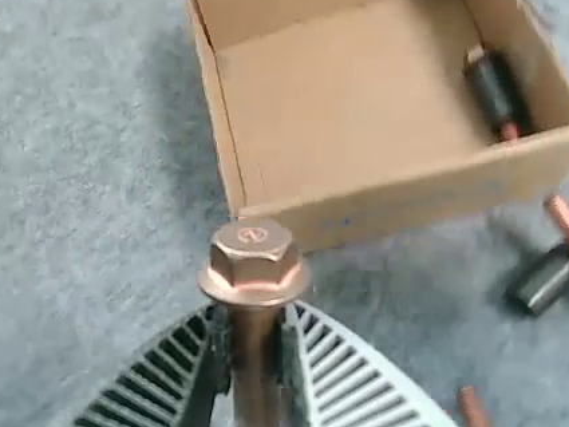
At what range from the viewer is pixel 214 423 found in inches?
10.62

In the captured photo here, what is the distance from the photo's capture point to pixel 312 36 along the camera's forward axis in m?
0.36

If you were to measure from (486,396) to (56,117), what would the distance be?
287mm

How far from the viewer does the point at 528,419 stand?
25.6cm

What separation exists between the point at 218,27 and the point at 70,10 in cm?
13.0

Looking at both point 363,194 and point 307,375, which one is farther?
point 363,194

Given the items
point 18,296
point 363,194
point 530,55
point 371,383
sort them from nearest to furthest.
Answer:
point 371,383 < point 363,194 < point 530,55 < point 18,296

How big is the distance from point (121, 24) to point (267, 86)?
0.12 meters

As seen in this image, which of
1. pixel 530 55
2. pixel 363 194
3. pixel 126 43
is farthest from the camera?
pixel 126 43

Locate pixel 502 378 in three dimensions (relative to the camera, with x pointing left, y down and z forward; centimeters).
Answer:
(-9.4, 7.1, 26.5)

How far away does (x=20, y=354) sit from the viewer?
299 millimetres

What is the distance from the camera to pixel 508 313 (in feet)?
0.91

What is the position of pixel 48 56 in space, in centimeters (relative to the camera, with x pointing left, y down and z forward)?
(15.5, -10.3, 39.6)

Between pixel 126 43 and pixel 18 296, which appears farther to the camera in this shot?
pixel 126 43

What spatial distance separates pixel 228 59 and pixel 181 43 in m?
0.04

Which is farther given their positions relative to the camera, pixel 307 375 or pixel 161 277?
pixel 161 277

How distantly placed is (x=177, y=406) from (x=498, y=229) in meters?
0.23

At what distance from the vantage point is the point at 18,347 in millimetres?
300

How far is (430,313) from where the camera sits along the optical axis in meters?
0.28

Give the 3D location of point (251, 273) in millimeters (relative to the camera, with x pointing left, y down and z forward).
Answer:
(6, 12, 115)

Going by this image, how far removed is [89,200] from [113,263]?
45mm

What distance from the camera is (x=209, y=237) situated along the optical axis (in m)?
0.32

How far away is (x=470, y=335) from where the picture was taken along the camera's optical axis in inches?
10.84
